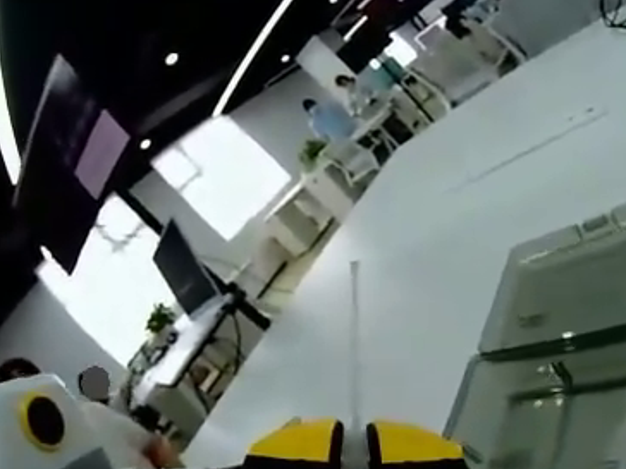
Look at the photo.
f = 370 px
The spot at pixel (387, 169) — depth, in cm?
approx. 112.4 cm

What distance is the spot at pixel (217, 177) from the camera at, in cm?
approx. 532.8 cm

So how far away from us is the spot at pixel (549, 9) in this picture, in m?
approx. 0.746 m

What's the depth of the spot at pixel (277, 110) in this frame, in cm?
approx. 572.9 cm

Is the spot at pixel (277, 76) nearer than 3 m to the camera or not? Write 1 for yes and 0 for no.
0

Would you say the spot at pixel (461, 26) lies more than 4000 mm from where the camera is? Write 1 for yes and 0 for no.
0

